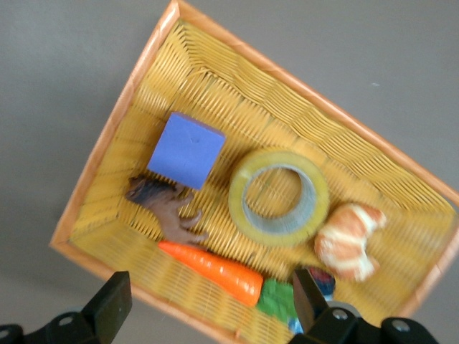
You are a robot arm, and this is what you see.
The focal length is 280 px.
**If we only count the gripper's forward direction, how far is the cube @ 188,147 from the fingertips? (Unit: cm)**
12.5 cm

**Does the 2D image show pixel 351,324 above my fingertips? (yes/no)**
no

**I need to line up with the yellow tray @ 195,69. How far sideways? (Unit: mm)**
28 mm left

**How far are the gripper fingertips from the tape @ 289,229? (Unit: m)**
0.177 m

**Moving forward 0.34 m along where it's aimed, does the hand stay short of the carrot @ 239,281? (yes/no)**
no

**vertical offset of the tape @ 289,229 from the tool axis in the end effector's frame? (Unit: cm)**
2.4 cm down

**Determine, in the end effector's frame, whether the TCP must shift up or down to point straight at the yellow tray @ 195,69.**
up

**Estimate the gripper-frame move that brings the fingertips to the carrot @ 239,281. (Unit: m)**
0.023 m right, then 0.094 m down, then 0.169 m forward

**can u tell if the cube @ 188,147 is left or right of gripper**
left

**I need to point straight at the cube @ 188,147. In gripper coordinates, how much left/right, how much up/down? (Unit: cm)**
3.0 cm left, then 7.2 cm up

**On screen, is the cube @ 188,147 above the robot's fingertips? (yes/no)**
yes

